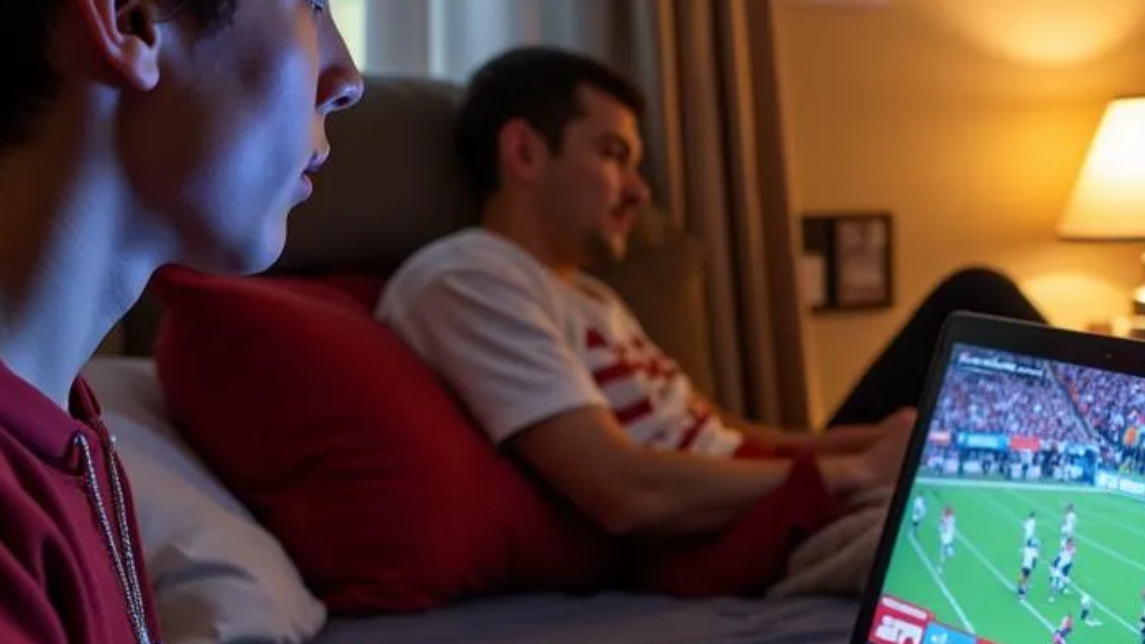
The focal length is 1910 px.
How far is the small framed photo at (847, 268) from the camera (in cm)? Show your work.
Endpoints: (847, 212), (847, 313)
Actual size ≈ 18.6 cm
Size in pixels = 313 - 212 = 101 px
Distance from the camera = focal length · actual size / size in pixels = 1910 · 18.6 / 101 = 351.7 cm
